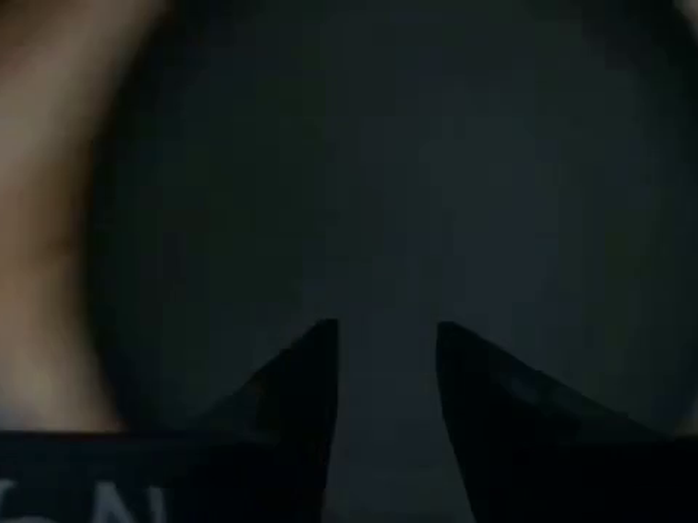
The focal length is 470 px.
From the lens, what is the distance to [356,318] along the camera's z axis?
0.192 m

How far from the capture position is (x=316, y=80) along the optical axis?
0.564ft

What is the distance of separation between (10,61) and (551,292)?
221mm

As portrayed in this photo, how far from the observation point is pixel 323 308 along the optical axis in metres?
0.189

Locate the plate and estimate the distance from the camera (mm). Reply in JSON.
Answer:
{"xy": [409, 189], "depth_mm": 185}

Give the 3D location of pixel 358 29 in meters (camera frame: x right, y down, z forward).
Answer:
(0.004, -0.084, 0.171)

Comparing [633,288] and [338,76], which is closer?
[338,76]

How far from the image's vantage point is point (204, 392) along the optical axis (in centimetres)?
18.8

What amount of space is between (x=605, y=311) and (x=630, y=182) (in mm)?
57

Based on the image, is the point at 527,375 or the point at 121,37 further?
the point at 121,37

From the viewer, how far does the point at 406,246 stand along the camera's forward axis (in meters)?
0.189

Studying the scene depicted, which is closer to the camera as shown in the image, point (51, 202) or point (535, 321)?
point (51, 202)

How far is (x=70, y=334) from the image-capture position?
0.176 meters

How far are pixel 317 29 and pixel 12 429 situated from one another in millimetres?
188

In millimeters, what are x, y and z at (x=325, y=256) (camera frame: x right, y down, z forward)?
(-9, -2, 185)

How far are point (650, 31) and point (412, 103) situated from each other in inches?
4.13

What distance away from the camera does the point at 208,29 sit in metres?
0.162

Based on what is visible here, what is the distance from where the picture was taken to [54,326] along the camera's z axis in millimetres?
174
